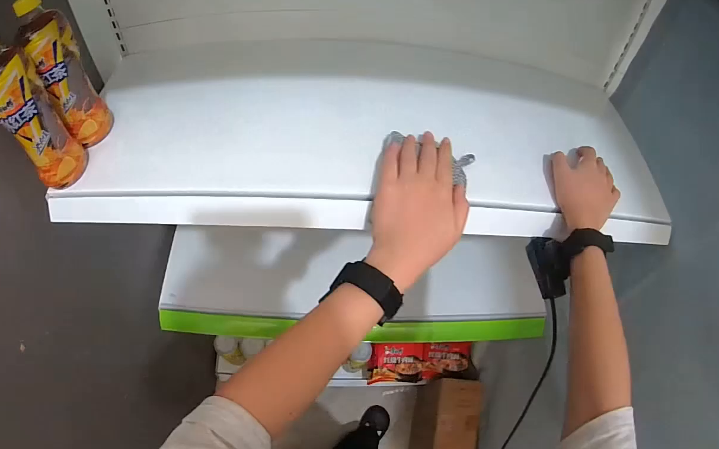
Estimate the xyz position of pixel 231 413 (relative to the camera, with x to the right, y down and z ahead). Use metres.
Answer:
(-0.094, 0.146, 0.240)

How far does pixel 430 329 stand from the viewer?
2.487 ft

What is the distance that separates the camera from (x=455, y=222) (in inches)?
13.43

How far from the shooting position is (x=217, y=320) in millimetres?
708

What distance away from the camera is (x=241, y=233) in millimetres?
773

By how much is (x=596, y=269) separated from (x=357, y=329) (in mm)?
243

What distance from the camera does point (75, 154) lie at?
1.026ft

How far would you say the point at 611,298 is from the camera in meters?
0.281

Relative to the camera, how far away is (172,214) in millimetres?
350

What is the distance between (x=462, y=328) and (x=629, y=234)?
0.412 m

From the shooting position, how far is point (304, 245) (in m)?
0.788

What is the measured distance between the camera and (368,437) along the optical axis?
121.8 cm

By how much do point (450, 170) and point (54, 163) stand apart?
16.99 inches

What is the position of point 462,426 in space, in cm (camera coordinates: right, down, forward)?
(36.4, 64.7, 102.9)

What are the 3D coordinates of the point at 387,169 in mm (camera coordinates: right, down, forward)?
(28, -54, 354)
